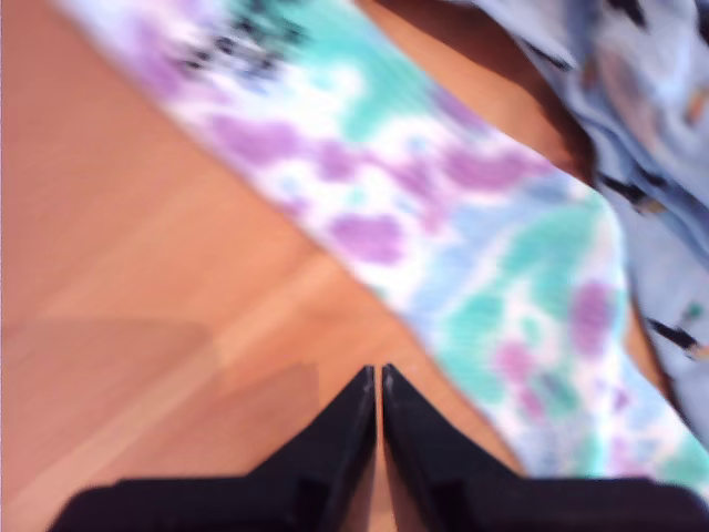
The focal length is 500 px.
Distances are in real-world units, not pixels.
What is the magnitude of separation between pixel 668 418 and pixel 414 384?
103 mm

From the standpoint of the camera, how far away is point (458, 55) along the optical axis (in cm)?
18.4

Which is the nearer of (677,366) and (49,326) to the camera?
(49,326)

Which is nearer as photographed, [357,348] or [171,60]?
[171,60]

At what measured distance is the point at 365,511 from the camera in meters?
0.109

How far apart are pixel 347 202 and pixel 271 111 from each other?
0.129 ft

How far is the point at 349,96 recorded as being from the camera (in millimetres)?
174

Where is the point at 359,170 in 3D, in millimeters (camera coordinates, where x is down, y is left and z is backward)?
(-36, 1, -178)

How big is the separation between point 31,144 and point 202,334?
0.085m

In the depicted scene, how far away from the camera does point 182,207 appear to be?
0.176 meters

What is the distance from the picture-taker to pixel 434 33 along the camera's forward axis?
18.1 cm

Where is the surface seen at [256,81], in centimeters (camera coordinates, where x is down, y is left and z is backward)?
(-6.3, 3.5, -16.6)

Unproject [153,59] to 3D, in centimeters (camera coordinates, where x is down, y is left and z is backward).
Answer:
(-6.9, 6.8, -16.3)

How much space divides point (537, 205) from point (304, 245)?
8.7cm

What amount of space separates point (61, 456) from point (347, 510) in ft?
0.462

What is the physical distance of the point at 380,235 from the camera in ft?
0.592

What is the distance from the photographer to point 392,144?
17.9 cm

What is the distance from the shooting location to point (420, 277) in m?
0.184

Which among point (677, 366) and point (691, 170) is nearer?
point (691, 170)

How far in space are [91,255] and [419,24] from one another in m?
0.141

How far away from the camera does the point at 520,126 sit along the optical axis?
0.620ft
